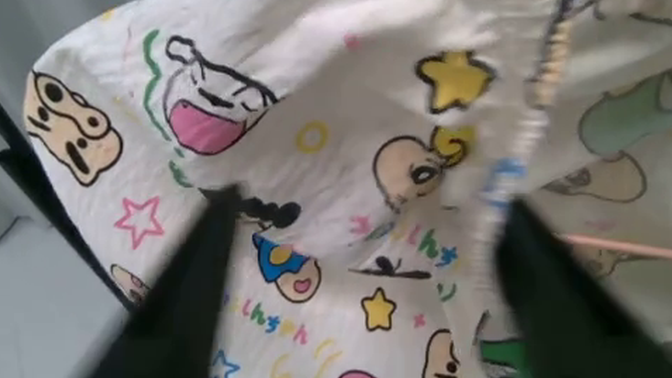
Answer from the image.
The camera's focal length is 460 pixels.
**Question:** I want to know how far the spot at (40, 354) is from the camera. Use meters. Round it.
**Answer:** It's about 1.17 meters away.

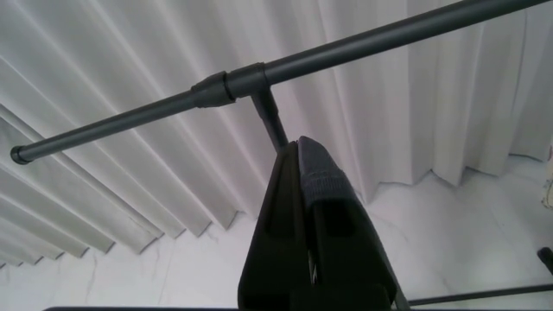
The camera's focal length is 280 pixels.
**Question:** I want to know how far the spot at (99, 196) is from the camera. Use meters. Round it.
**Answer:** It's about 1.40 meters away.

